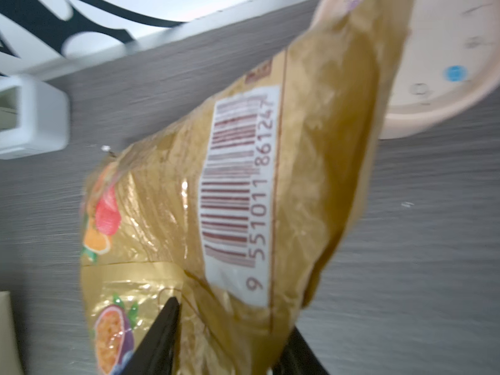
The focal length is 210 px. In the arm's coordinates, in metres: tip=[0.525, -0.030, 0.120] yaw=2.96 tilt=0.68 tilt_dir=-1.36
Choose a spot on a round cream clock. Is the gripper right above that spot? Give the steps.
Round cream clock: at (468, 38)
Going straight down, the gripper lands at: (267, 266)
Error right in the image ≈ 0.142 m
Error up in the image ≈ 0.149 m
Image right, in the arm's axes = (cos(yaw), sin(yaw)) = (cos(2.96), sin(2.96)) = (-0.984, 0.181)
Image up, in the arm's axes = (-sin(yaw), cos(yaw)) = (-0.181, -0.984)
Move = error right * image right + error up * image up = 0.142 * (-0.984, 0.181) + 0.149 * (-0.181, -0.984) = (-0.167, -0.121) m
Goal = tip + move = (0.525, -0.030) + (-0.167, -0.121) = (0.358, -0.151) m
Length of the move = sqrt((-0.167)^2 + (-0.121)^2) = 0.206 m
Lined up (within 0.02 m)? 0.206 >= 0.02, so no
